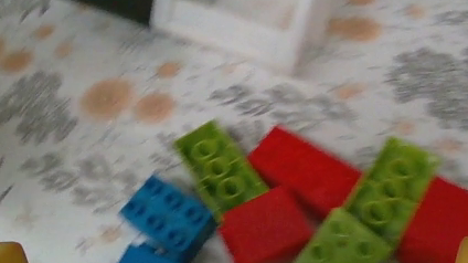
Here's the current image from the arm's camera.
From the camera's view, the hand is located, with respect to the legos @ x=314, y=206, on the left.
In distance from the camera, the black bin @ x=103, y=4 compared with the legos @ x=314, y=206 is farther.
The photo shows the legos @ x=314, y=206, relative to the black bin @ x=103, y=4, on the right.
